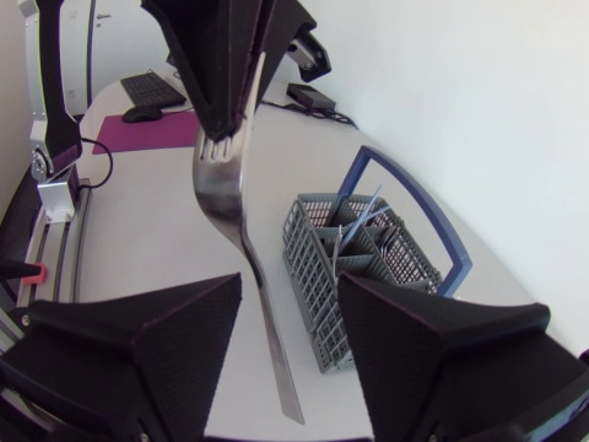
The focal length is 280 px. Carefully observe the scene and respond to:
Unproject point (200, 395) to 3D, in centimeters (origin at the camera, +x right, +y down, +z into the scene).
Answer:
(-3.3, 6.3, 8.1)

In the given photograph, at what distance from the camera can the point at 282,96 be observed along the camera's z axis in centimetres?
116.4

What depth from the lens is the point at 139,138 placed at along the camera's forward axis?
61.9 centimetres

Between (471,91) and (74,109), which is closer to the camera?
(471,91)

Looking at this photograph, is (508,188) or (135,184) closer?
(135,184)

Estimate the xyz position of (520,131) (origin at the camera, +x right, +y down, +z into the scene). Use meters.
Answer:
(0.572, -0.214, 0.503)

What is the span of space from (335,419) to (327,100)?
1.089 m

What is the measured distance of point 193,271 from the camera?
38.1 centimetres

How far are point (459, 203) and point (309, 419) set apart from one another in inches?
27.68

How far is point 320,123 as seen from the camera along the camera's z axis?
3.241 feet

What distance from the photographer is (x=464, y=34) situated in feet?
1.838

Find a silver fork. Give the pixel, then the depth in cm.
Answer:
(233, 210), 8.5 cm

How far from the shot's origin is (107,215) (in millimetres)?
409

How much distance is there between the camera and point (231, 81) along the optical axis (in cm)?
7.2

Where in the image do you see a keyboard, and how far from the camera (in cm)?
(151,90), 85.4 cm

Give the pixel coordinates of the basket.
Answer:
(356,265)

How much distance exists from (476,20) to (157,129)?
0.962 m

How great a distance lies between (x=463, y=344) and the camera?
0.043 m

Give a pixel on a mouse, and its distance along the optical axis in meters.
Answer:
[139,113], 0.671 meters

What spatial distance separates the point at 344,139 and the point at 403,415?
3.056ft
